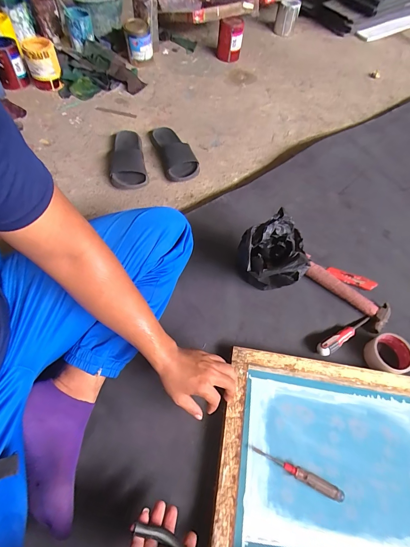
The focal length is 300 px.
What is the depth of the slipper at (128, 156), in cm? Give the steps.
Opposite edges: (120, 130), (131, 189)
Real size across the line of sight ≈ 19.0 cm
Size in pixels = sqrt((131 - 120)^2 + (189 - 130)^2) = 60 px
Distance = focal length * real size / size in pixels = 300 * 19.0 / 60 = 95.0 cm
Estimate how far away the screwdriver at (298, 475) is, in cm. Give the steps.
Opposite edges: (250, 445), (344, 499)
Real size across the line of sight ≈ 20.0 cm
Size in pixels = sqrt((344 - 250)^2 + (499 - 445)^2) = 108 px
Distance = focal length * real size / size in pixels = 300 * 20.0 / 108 = 55.6 cm
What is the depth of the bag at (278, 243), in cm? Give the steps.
Opposite edges: (241, 274), (301, 235)
Real size across the line of sight ≈ 16.4 cm
Size in pixels = sqrt((301 - 241)^2 + (274 - 235)^2) = 72 px
Distance = focal length * real size / size in pixels = 300 * 16.4 / 72 = 68.3 cm
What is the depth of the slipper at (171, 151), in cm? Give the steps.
Opposite edges: (164, 126), (186, 181)
Real size across the line of sight ≈ 19.7 cm
Size in pixels = sqrt((186 - 164)^2 + (181 - 126)^2) = 59 px
Distance = focal length * real size / size in pixels = 300 * 19.7 / 59 = 100.2 cm
